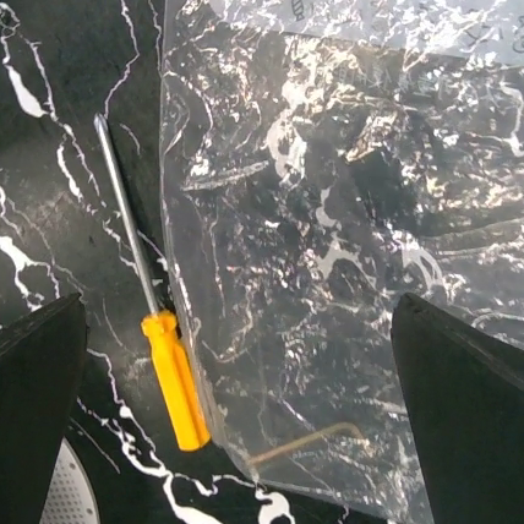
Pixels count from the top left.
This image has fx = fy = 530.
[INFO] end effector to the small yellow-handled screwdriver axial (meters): 0.045
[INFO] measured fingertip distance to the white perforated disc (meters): 0.221
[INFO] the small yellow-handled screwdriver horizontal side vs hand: left
